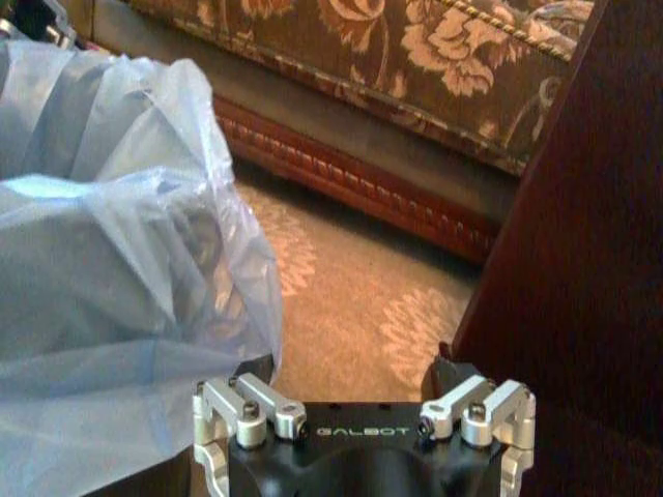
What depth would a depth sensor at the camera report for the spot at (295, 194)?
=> 0.966 meters
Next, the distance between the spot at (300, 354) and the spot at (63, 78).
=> 0.379 meters
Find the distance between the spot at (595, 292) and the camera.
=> 0.445 meters
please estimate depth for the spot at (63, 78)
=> 0.251 meters
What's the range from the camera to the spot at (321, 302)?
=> 0.641 meters
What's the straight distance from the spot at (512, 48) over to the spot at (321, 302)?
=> 0.507 meters
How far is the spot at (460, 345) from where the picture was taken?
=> 0.497 meters
